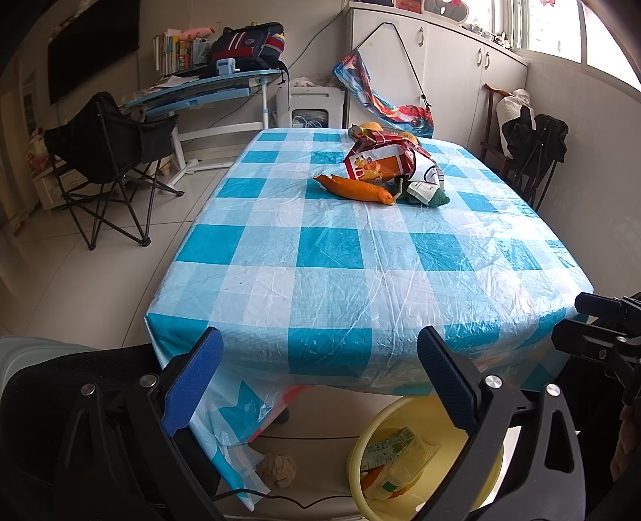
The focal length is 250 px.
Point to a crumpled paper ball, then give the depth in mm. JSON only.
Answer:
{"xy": [275, 469], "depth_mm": 340}

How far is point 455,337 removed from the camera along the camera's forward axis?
0.485ft

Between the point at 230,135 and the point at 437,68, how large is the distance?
1.303m

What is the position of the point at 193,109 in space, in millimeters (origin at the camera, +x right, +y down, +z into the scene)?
(-794, -953, 1197)

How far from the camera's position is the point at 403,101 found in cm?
106.1

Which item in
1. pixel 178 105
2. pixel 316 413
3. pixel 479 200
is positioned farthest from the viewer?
pixel 178 105

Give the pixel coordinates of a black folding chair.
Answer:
(108,160)

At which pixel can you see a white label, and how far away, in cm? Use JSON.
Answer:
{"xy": [427, 195], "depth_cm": 25.7}

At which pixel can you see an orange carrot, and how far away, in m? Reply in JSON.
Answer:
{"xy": [355, 188], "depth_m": 0.262}

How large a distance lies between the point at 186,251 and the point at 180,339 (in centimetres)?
8.6

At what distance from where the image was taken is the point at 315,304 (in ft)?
0.544

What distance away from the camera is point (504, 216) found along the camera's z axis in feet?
0.873

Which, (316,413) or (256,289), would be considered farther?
(316,413)

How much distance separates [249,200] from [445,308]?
22.6cm

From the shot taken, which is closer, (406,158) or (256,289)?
(256,289)

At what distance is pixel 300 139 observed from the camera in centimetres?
43.4

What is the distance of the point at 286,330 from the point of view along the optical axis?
150 millimetres

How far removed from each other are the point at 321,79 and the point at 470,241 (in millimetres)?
1368

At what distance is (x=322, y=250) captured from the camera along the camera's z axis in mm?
208

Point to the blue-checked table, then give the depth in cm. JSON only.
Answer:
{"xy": [328, 281], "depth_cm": 18.3}

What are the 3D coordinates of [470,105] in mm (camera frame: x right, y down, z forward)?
(887, -909, 1027)

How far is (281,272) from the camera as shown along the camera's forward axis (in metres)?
0.188

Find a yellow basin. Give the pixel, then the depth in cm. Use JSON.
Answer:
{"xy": [363, 448], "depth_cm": 22.0}
